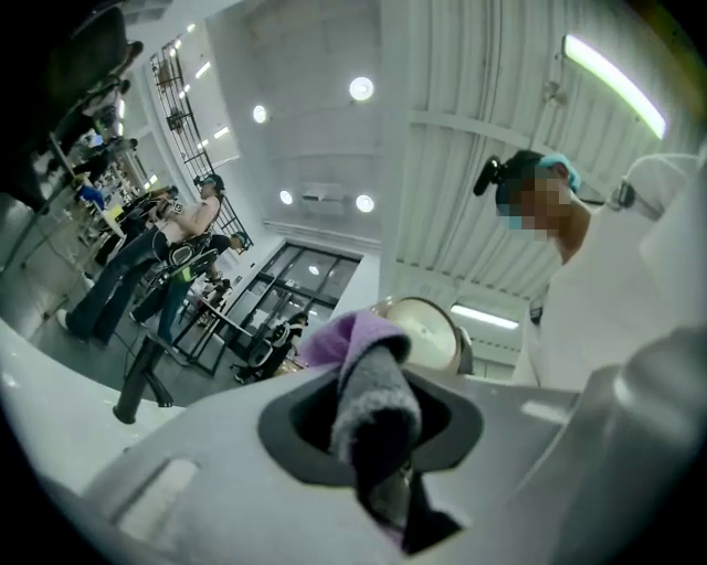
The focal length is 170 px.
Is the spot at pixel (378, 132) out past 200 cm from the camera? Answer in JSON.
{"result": true}
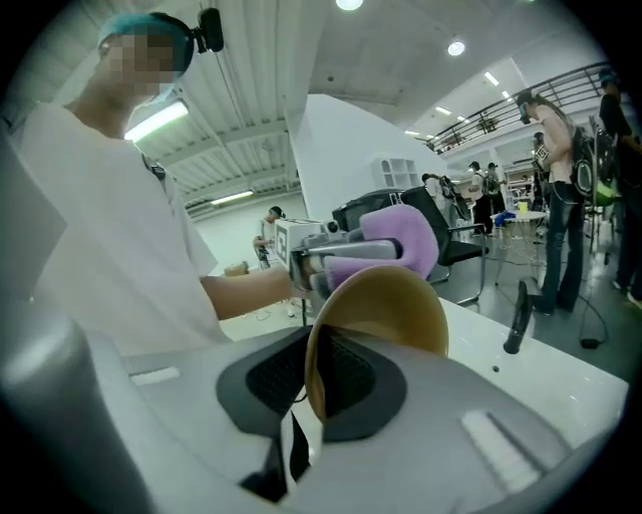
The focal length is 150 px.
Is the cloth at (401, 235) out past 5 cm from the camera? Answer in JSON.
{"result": true}
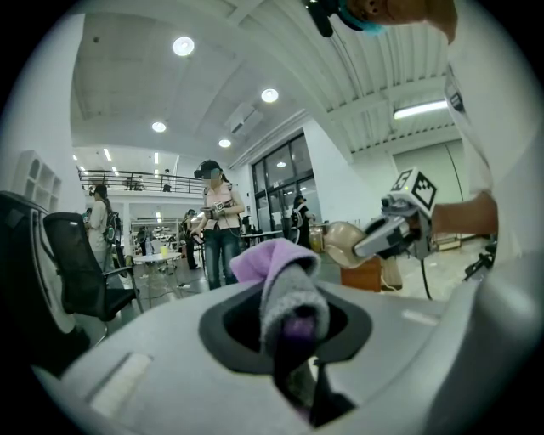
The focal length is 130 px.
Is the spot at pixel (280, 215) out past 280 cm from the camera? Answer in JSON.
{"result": true}
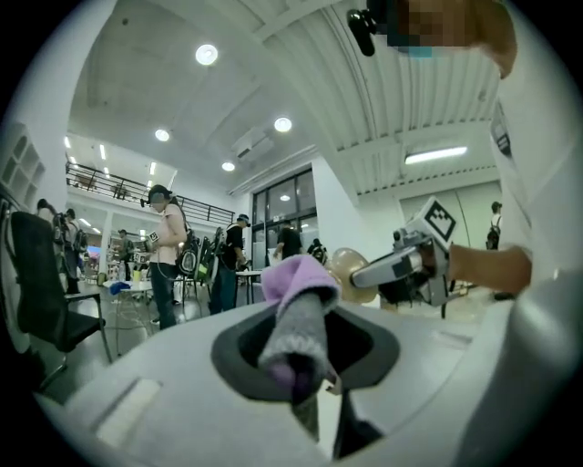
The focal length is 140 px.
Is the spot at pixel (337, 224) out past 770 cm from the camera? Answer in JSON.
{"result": false}
